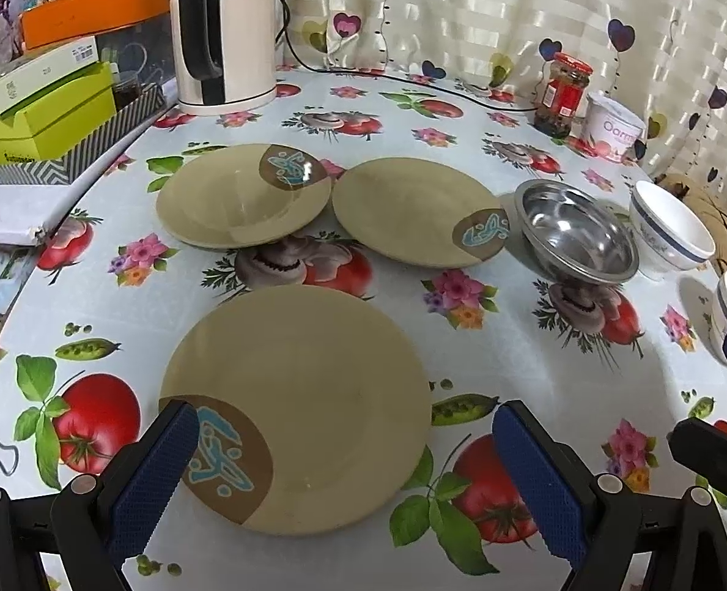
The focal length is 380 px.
Input: What's the z-distance of the kettle at (228,23) from the camera? Use millimetres. Number only.
Output: 337
Input: Distance of the white tub at (614,124) from the lens? Use millimetres. Number only.
Output: 446
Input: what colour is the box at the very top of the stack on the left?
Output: orange
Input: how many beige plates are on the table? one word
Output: Three
Input: What's the distance from my viewpoint to the steel bowl at (578,230)? Use millimetres. Number only.
Output: 318
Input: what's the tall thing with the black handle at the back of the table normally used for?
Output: boiling water
Input: For the point at (38,466) and the red-lidded jar at (561,93), which is farther from the camera?
Output: red-lidded jar at (561,93)
